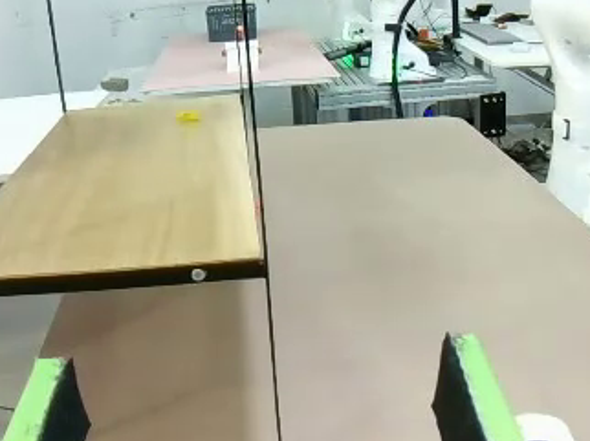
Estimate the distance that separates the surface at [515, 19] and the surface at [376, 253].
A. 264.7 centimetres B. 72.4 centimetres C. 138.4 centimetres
A. 264.7 centimetres

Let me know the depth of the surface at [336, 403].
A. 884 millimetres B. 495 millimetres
B. 495 millimetres

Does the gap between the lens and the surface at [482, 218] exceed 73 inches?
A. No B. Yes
A. No

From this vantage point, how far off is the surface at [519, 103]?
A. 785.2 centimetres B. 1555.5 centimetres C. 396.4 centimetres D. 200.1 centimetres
C. 396.4 centimetres

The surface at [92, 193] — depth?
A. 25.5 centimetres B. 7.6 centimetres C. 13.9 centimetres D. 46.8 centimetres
D. 46.8 centimetres

